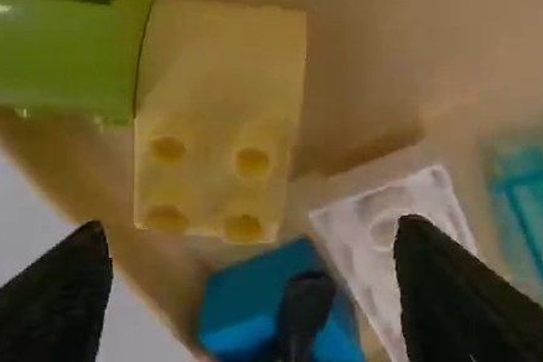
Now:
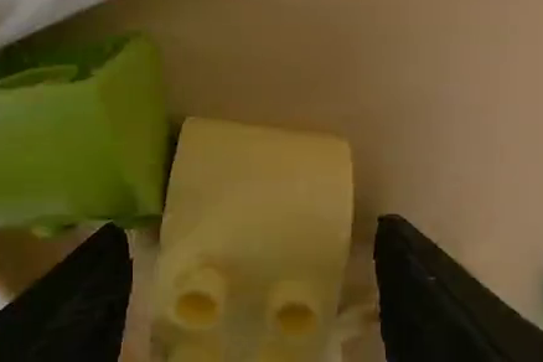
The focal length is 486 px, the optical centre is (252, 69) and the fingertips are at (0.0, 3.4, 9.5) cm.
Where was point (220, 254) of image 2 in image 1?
[187, 108]
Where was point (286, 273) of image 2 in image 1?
[246, 122]
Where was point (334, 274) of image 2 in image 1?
[288, 128]
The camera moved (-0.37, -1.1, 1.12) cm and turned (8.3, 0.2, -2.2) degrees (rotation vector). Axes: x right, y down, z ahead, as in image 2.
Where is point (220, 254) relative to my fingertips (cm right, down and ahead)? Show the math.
In image 1: (187, 108)
Lens distortion: small
Corrected for the turn = (187, 108) rotated by (-8.3, -0.2, 2.2) degrees = (181, 178)
Disparity in y = 178 - 254 = -76 px
Pixels from centre = 178 - 69 = 109 px
Depth = (focal length * move down - pixels from centre * move ahead) / disparity = (486 * (-1.1) - 109 * 1.12) / (-76) = (-534.6 - 122.08) / (-76) = -656.68 / (-76) = 8.6 cm
Right of the camera = (x - centre x) * depth / focal length = (220 - 252) * 8.6 / 486 = -0.6 cm
Down from the camera = (y - centre y) * depth / focal length = (254 - 69) * 8.6 / 486 = 3.3 cm
Offset = (right, down, depth) - fingertips = (-0.6, 3.3, 8.6) - (0.0, 3.4, 9.5) = (-0.6, -0.1, -0.9) cm
If I closed now, would that point be between the fingertips? yes
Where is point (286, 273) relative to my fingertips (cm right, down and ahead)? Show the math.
In image 1: (246, 122)
Lens distortion: small
Corrected for the turn = (246, 122) rotated by (-8.3, -0.2, 2.2) degrees = (241, 195)
Disparity in y = 195 - 273 = -78 px
Pixels from centre = 195 - 69 = 126 px
Depth = (focal length * move down - pixels from centre * move ahead) / disparity = (486 * (-1.1) - 126 * 1.12) / (-78) = (-534.6 - 141.12) / (-78) = -675.72 / (-78) = 8.7 cm
Right of the camera = (x - centre x) * depth / focal length = (286 - 252) * 8.7 / 486 = 0.6 cm
Down from the camera = (y - centre y) * depth / focal length = (273 - 69) * 8.7 / 486 = 3.7 cm
Offset = (right, down, depth) - fingertips = (0.6, 3.7, 8.7) - (0.0, 3.4, 9.5) = (0.6, 0.3, -0.8) cm
If I closed now, would that point be between the fingertips? yes
